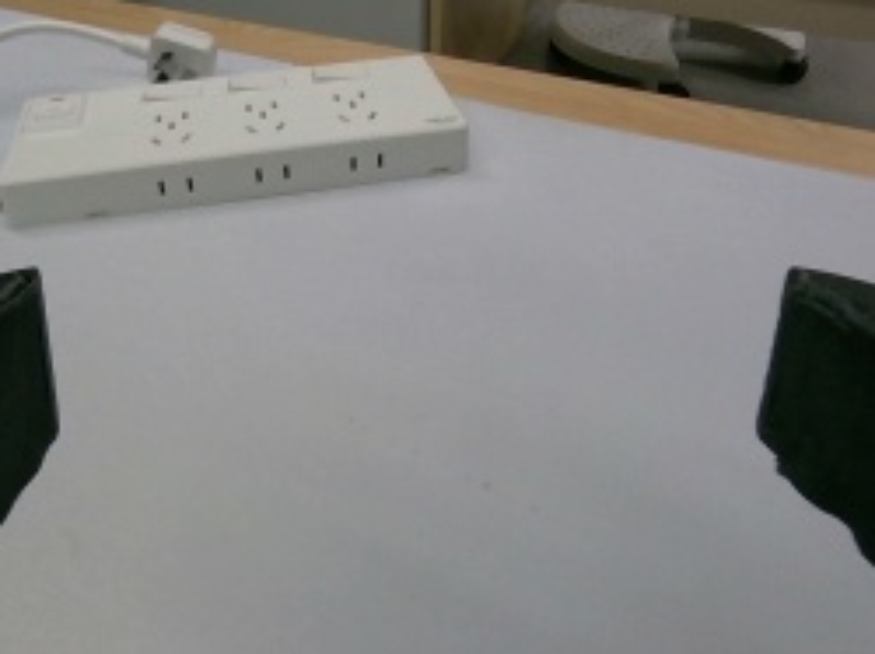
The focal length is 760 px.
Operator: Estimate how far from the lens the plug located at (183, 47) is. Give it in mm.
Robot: about 421 mm
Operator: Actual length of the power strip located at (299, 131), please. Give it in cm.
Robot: about 20.9 cm
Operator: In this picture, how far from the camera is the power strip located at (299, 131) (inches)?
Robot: about 13.9 in
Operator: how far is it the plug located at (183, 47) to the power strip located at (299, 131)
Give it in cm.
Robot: about 11.1 cm
